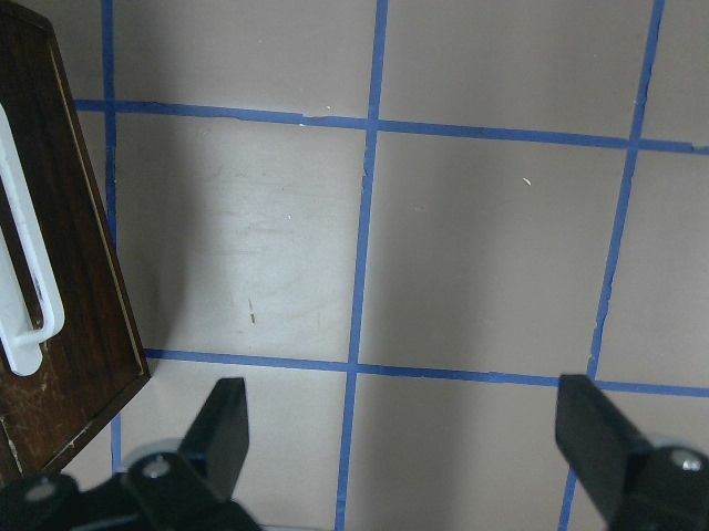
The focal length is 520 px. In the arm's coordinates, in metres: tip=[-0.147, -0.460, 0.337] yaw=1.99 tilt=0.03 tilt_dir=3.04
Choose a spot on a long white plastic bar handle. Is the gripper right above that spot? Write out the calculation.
Long white plastic bar handle: pixel (20, 337)
Going straight down, the gripper lands at: (379, 239)
Offset right in the image ~ -0.234 m
Offset up in the image ~ -0.036 m
Image right, in the arm's axes = (cos(yaw), sin(yaw)) = (cos(1.99), sin(1.99)) = (-0.407, 0.913)
Image up, in the arm's axes = (-sin(yaw), cos(yaw)) = (-0.913, -0.407)
Move = offset right * image right + offset up * image up = -0.234 * (-0.407, 0.913) + (-0.036) * (-0.913, -0.407) = (0.128, -0.199) m
Target = tip + move = (-0.147, -0.460) + (0.128, -0.199) = (-0.019, -0.659) m
Length of the move = sqrt(0.128**2 + (-0.199)**2) = 0.237 m
Lined up (within 0.02 m)? 0.237 >= 0.02, so no
